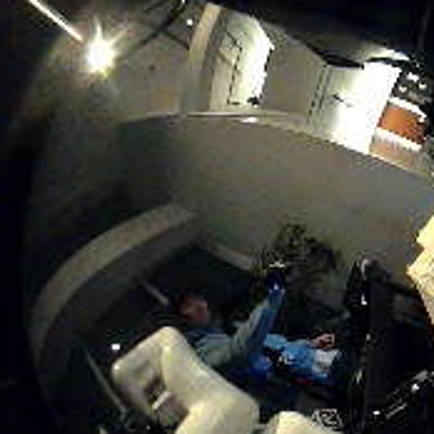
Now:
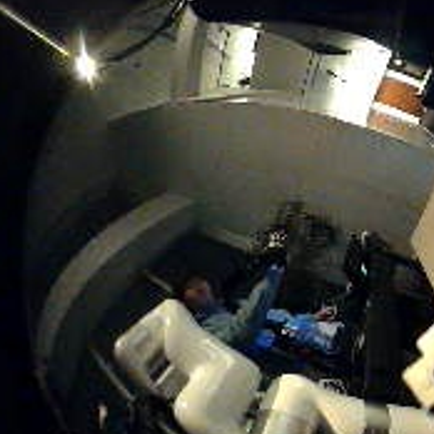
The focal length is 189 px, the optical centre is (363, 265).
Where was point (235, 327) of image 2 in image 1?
[234, 349]
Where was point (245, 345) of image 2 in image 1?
[243, 369]
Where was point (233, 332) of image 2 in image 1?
[231, 354]
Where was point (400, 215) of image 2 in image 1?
[400, 243]
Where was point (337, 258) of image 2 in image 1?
[337, 283]
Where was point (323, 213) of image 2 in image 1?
[323, 237]
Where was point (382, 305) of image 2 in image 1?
[382, 337]
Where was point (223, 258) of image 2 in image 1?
[221, 274]
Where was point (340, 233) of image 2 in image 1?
[340, 258]
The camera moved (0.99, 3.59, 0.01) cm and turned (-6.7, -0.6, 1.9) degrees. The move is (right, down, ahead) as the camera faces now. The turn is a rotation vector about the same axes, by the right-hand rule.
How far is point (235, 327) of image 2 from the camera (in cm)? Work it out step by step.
Same point in image 1: (234, 349)
Lens distortion: too large to triangulate
Depth ≈ 70.0 cm
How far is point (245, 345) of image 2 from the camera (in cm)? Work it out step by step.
Same point in image 1: (243, 369)
Lens distortion: too large to triangulate
Depth ≈ 71.2 cm
